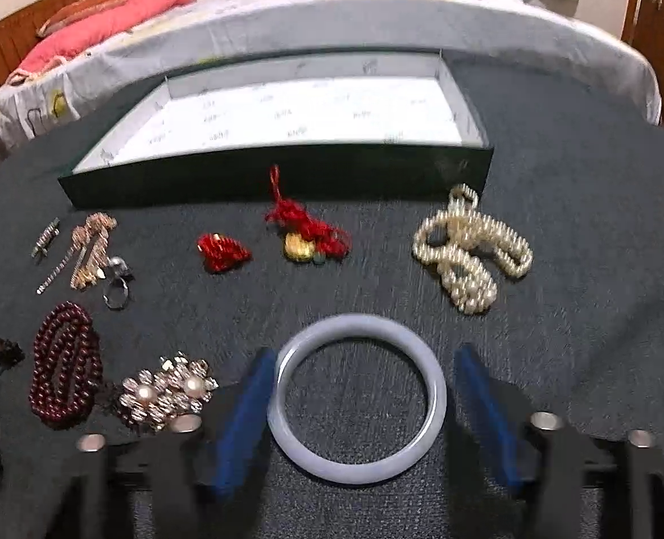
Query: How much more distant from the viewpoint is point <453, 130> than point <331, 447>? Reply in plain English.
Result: Point <453, 130> sits 12.9 centimetres further back.
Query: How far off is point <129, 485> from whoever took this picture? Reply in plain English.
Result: Approximately 6.0 centimetres.
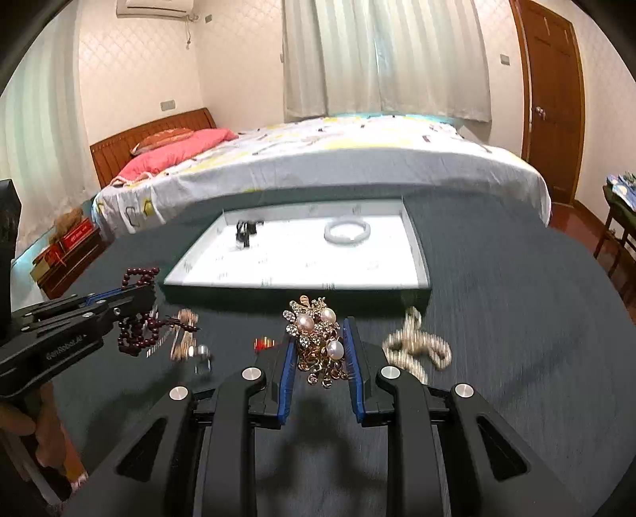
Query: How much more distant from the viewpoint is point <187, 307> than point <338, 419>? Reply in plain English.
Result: Point <187, 307> sits 11.5 centimetres further back.
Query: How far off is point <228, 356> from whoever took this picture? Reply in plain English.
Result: Approximately 21.1 centimetres.
